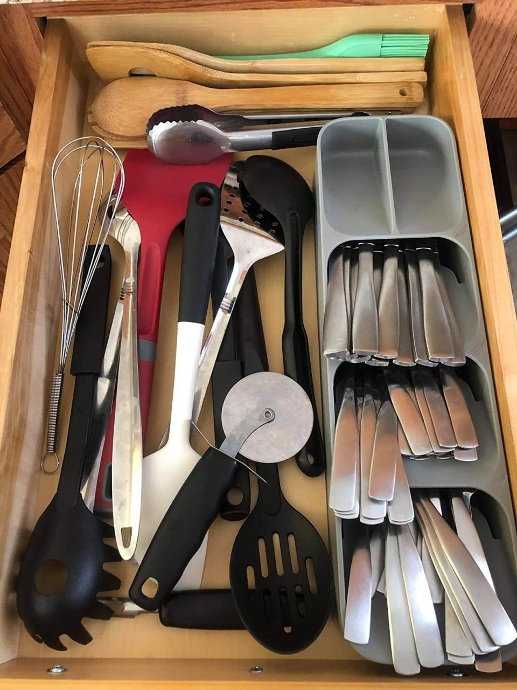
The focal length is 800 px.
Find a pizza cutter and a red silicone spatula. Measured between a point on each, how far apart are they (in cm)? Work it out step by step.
Pizza cutter: at (197, 504), depth ≈ 55.0 cm
Red silicone spatula: at (155, 226), depth ≈ 64.8 cm
Offset in the image plane ≈ 21.0 cm
Depth offset = 64.8 - 55.0 = 9.8 cm
Straight-line distance = sqrt(offset in the image plane^2 + depth offset^2) = sqrt(21.0^2 + 9.8^2) = 23.2 cm
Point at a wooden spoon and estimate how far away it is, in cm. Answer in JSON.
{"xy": [210, 76], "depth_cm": 68.8}
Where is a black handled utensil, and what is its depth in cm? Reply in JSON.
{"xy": [66, 509], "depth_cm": 56.1}
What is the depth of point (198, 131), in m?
0.67
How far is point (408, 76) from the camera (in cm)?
68.0
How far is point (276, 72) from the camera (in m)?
0.69
